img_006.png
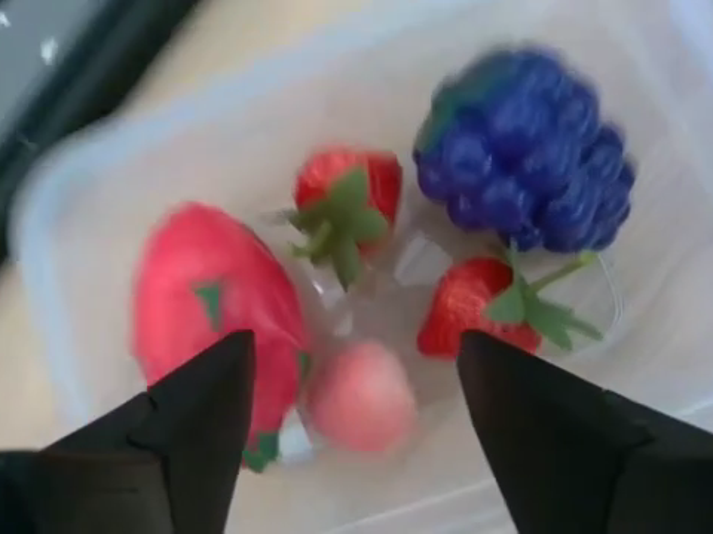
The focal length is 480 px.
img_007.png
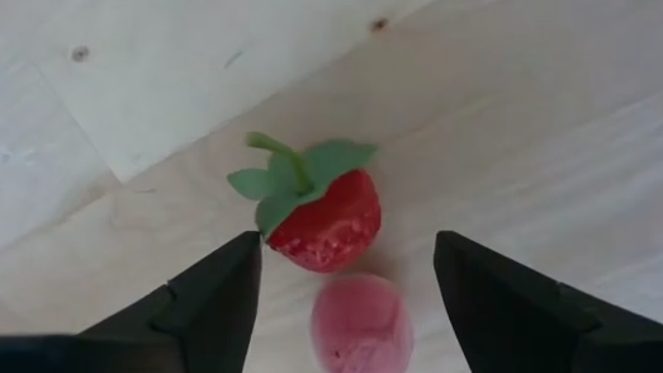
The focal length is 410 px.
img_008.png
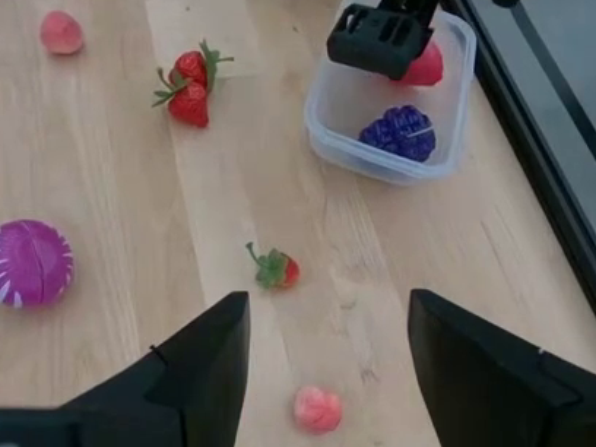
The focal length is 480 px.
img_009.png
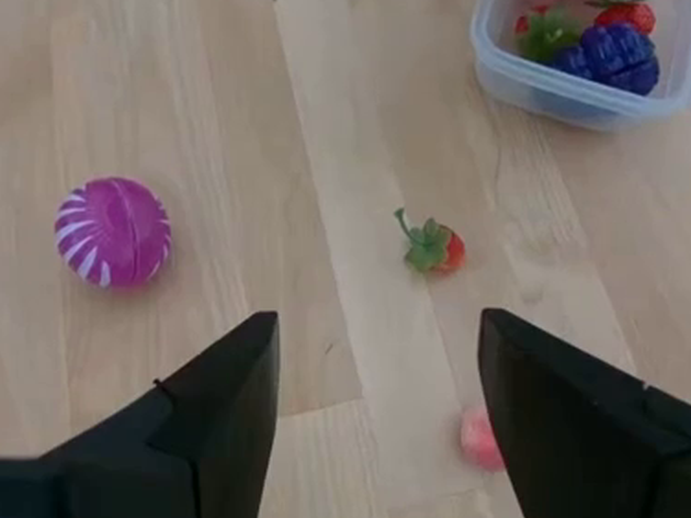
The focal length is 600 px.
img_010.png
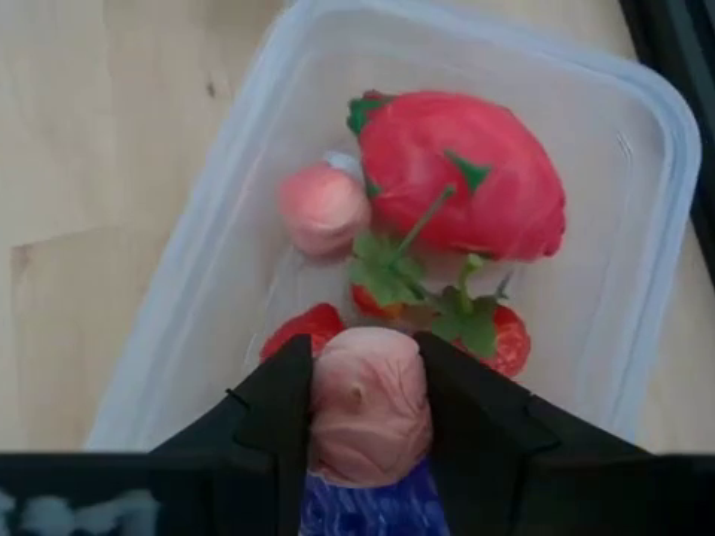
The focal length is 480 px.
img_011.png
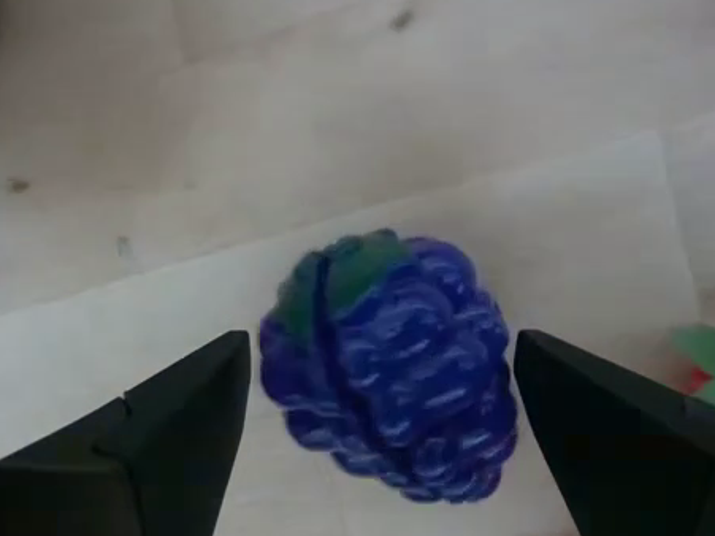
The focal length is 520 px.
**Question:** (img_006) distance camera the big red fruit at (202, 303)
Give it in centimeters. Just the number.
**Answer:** 11.5

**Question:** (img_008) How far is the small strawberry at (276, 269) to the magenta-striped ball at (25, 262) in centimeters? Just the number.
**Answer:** 15.8

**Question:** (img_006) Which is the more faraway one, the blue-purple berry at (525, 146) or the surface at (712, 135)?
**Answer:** surface at (712, 135)

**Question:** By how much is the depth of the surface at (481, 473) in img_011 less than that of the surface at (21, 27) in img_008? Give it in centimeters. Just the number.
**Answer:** 29.2

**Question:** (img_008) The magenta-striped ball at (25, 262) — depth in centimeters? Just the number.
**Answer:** 27.4

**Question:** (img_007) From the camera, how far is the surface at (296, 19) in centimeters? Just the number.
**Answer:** 10.7

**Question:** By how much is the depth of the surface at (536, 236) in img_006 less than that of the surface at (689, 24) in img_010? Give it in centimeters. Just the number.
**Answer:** 5.2

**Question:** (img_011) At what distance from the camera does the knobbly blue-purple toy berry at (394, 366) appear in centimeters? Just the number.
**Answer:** 9.1

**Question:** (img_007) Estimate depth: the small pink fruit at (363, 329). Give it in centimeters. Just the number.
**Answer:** 11.4

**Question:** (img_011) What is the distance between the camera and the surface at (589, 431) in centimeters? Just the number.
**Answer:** 8.2

